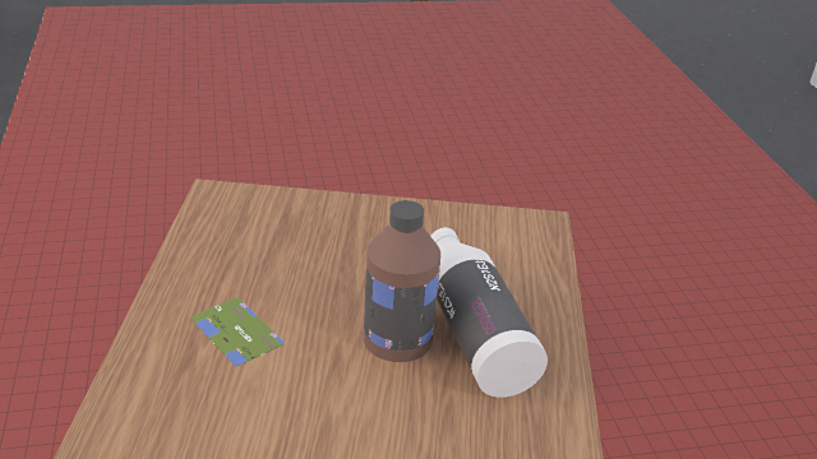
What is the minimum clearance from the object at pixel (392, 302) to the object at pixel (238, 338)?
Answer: 3.0 in
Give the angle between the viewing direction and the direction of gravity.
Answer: 55°
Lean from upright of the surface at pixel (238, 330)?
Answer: 90°
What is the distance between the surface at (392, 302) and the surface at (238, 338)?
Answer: 6.4 in
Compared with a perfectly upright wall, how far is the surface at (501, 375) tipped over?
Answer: 0°
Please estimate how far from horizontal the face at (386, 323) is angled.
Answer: 90°
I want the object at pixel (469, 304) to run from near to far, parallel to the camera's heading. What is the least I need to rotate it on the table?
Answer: 19°
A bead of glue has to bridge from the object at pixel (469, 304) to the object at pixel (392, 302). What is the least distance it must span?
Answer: 0.4 in
